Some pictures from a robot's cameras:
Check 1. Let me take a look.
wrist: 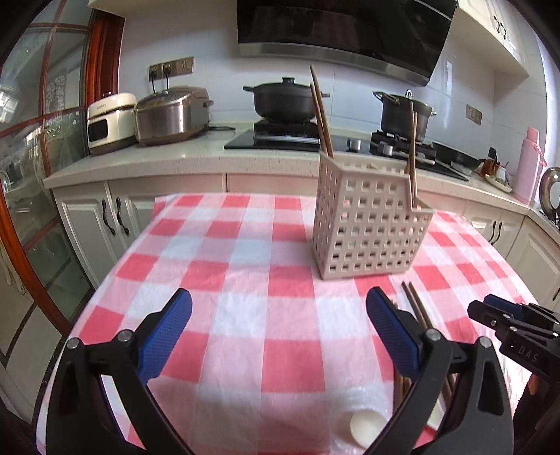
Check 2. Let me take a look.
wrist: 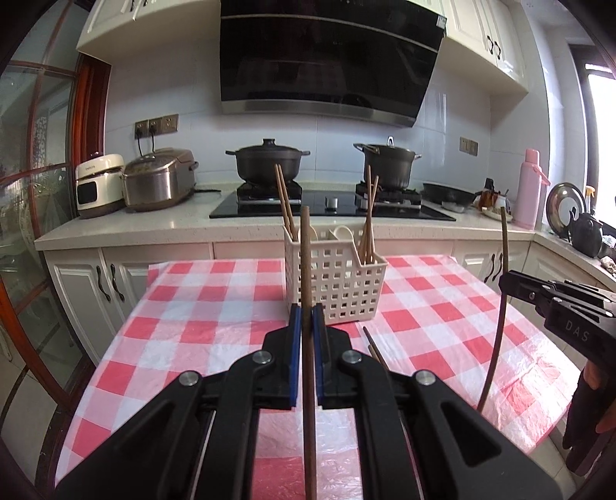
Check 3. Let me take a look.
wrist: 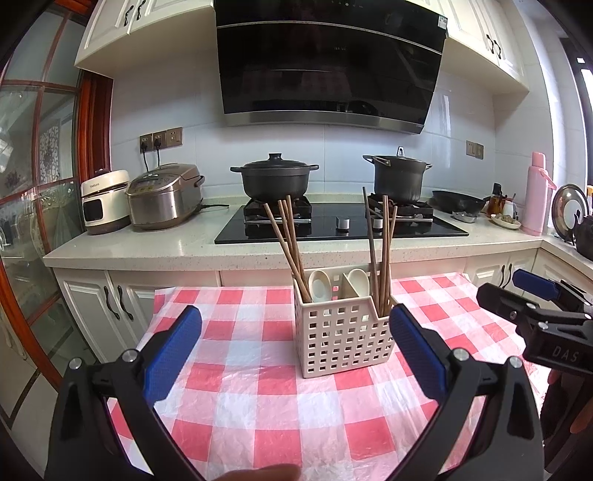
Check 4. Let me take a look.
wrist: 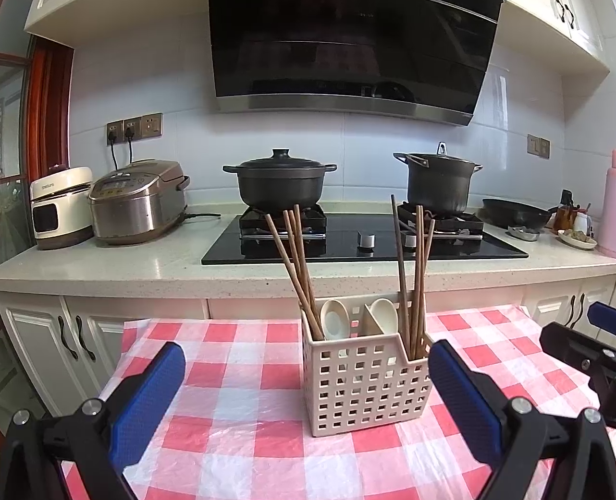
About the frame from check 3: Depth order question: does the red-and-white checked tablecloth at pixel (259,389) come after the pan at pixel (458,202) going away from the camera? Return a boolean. False
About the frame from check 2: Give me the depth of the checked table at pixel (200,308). Around 397 mm.
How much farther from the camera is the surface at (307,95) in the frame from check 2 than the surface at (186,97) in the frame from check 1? 267 mm.
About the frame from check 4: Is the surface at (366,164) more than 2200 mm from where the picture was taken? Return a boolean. False
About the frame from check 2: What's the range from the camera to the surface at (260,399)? Around 64 mm.
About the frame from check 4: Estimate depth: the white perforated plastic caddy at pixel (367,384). Around 276 mm.
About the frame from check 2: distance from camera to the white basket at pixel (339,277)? Around 335 mm.
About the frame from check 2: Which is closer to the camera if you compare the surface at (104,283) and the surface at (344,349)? The surface at (344,349).
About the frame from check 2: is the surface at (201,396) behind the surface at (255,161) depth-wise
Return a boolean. False
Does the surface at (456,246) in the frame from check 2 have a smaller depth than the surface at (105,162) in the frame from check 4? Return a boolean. True
